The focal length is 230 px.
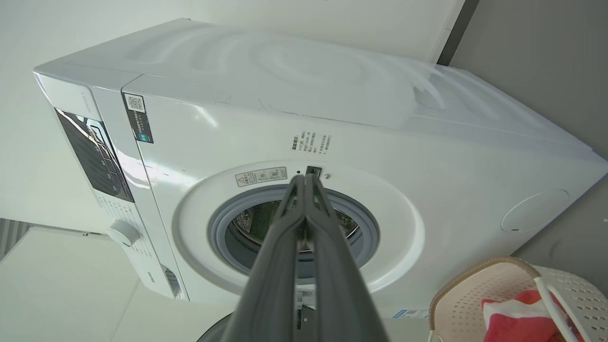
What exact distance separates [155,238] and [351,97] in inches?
17.36

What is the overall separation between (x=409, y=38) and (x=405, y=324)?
996 millimetres

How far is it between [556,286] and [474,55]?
653 millimetres

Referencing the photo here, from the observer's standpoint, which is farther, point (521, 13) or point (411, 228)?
point (521, 13)

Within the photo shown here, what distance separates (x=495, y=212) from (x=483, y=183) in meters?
0.086

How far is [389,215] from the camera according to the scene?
1.376 ft

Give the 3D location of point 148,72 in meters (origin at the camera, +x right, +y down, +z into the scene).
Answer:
(-0.199, -0.125, 0.299)

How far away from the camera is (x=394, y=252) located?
1.619 ft

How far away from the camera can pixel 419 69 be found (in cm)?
62.5

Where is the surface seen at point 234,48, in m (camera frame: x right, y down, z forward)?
(-0.133, -0.236, 0.459)

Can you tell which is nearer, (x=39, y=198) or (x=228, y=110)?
(x=228, y=110)

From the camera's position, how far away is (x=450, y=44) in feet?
2.514

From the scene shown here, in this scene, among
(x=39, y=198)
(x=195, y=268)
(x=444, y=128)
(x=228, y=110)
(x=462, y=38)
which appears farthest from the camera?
(x=39, y=198)

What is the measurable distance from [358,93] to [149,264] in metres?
0.568

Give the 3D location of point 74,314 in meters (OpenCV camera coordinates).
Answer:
(-0.906, 0.584, 0.875)

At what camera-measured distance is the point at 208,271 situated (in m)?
0.546

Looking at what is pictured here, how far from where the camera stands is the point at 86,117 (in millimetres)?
286

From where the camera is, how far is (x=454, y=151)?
12.17 inches

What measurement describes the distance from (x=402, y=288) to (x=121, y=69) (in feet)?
2.229

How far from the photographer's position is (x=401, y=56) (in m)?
0.790

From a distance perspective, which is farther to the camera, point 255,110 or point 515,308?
point 515,308

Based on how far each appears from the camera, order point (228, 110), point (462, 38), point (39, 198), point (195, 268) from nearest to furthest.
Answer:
point (228, 110), point (195, 268), point (462, 38), point (39, 198)

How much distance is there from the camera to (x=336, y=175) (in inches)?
14.07
